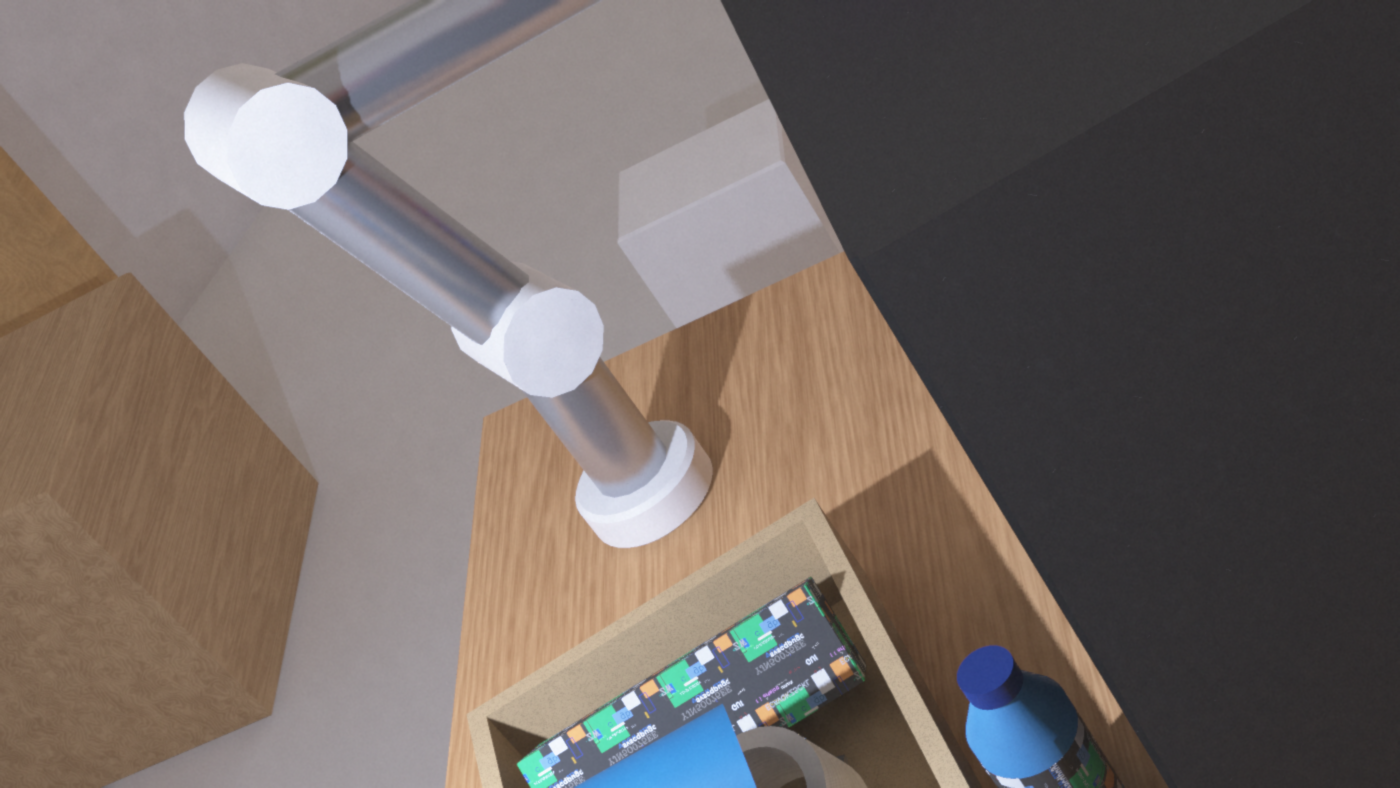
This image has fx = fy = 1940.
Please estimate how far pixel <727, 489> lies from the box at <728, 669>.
0.28 m.
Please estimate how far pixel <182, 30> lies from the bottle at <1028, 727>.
3.25 m.
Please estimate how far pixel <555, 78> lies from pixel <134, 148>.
0.82 m.
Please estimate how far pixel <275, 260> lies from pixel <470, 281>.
2.59 m.
